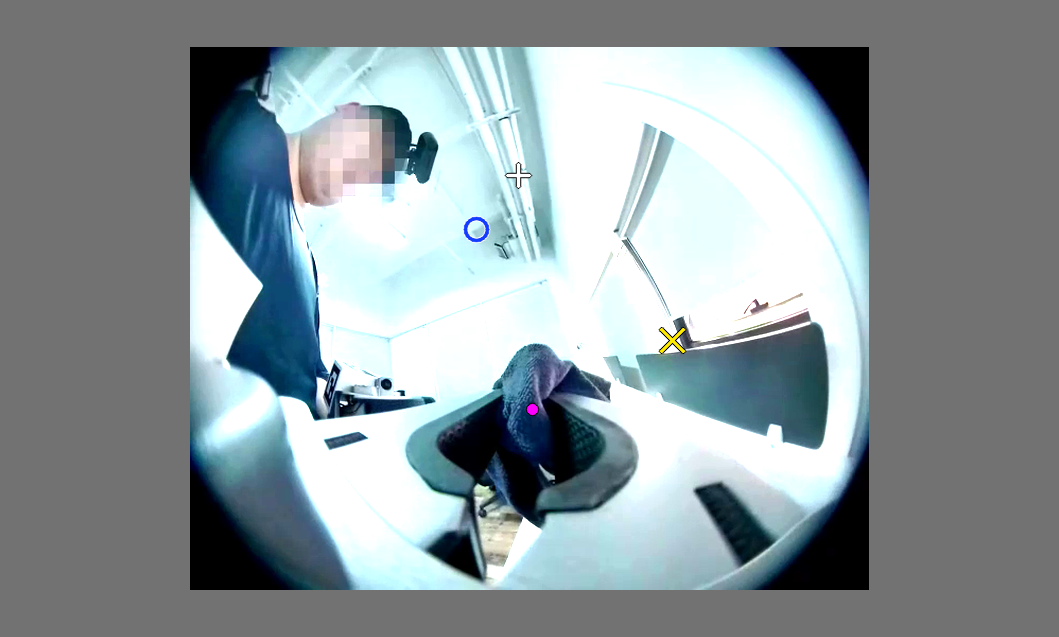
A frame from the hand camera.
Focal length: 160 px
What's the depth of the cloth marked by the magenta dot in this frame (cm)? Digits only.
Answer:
7
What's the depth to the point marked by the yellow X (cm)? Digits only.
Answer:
78
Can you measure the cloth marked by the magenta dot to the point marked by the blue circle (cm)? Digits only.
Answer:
342
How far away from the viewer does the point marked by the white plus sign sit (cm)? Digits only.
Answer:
126
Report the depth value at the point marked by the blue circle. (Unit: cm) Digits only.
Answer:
285
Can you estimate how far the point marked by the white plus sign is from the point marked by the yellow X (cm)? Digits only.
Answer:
185
